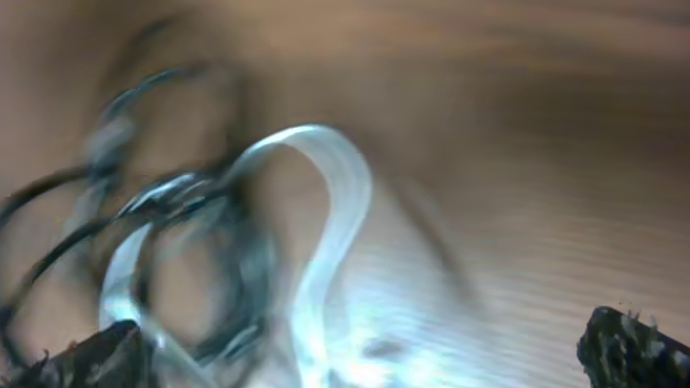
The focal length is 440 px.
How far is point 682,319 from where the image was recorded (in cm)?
16.1

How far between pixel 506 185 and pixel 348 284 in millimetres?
86

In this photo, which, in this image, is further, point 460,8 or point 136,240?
point 136,240

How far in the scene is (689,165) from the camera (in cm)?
16.3

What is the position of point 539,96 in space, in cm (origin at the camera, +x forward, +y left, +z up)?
(18.3, -8.2, 4.1)

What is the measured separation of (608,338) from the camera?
0.275 feet

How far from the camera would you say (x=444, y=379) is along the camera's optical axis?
19.1 cm

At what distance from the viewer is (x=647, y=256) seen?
16.6 cm

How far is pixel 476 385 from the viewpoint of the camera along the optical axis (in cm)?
18.6

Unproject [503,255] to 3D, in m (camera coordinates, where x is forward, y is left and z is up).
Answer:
(0.185, -0.068, -0.026)

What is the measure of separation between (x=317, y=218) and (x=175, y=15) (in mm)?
148

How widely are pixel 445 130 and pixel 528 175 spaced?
41mm

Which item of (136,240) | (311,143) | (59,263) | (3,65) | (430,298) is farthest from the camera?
(3,65)

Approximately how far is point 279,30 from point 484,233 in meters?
0.146

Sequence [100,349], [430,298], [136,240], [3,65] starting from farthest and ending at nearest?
[3,65], [136,240], [430,298], [100,349]

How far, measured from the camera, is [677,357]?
7.2 cm

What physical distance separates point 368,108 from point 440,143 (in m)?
0.039

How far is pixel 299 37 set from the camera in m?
0.225

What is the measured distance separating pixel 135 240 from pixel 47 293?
8.1 cm

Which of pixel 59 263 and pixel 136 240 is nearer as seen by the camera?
pixel 136 240

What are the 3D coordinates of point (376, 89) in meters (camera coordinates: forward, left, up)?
(0.209, -0.015, 0.050)

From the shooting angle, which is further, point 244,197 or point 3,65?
point 3,65

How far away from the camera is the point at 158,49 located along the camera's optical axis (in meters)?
0.258
